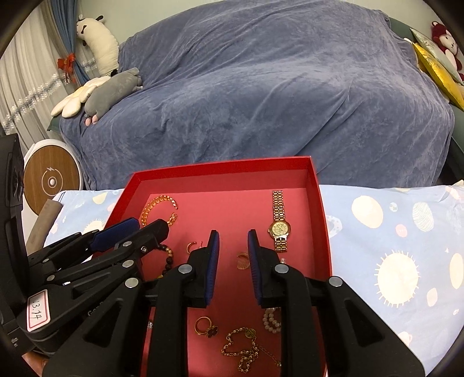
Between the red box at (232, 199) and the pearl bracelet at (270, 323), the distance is 15.1 cm.
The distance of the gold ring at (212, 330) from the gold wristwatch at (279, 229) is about 12.2 cm.
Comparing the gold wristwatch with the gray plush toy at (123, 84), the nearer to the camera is the gold wristwatch.
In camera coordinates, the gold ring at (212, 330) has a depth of 12.6 cm.
